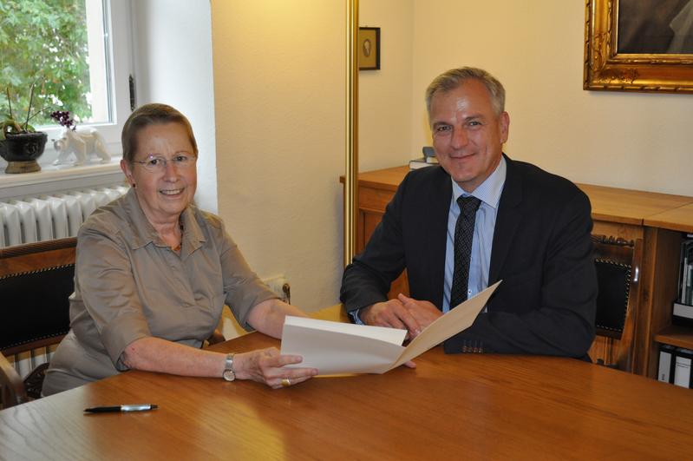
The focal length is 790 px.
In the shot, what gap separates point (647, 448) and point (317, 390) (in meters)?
0.62

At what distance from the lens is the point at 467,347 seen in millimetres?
1775

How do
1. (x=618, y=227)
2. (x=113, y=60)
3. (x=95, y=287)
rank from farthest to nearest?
(x=113, y=60), (x=618, y=227), (x=95, y=287)

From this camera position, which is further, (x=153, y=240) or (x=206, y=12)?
(x=206, y=12)

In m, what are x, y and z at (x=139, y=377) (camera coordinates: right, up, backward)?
(-0.44, -0.31, -1.67)

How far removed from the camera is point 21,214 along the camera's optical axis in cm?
287

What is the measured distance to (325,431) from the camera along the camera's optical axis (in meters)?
1.41

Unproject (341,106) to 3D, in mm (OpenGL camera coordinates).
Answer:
(-24, 581, -3688)

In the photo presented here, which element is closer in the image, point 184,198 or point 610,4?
point 184,198

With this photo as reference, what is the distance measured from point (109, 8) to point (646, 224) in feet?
7.55

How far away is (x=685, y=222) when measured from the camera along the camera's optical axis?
2680 millimetres

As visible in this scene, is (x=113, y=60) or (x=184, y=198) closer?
(x=184, y=198)

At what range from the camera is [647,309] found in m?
2.84

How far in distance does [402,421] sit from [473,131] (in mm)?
924

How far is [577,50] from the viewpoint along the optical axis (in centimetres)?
344

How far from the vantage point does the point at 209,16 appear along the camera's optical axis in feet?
10.1

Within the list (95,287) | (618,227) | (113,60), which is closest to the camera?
(95,287)

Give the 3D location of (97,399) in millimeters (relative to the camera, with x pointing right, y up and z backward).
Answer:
(-488, -331, -1543)

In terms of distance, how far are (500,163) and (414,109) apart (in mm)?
2026

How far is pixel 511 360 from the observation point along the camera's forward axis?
175 centimetres

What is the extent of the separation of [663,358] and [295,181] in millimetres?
1689

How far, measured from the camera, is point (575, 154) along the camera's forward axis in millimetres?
3525

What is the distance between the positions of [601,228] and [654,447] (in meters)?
1.62
